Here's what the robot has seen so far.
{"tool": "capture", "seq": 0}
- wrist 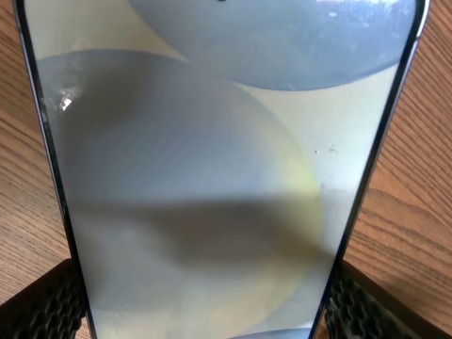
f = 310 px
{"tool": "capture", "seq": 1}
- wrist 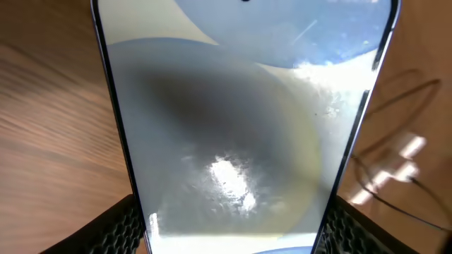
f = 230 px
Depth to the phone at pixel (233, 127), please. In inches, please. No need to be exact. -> 3 inches
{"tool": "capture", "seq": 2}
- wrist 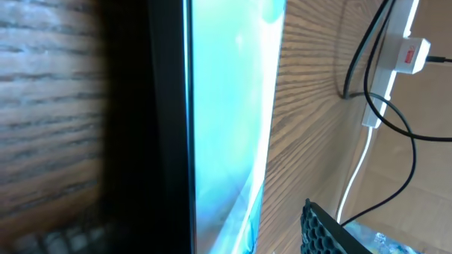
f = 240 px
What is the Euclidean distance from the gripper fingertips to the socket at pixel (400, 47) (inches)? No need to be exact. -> 15 inches
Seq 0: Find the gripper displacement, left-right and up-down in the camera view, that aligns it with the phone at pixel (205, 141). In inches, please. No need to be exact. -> 0 inches to the right, then 2 inches up
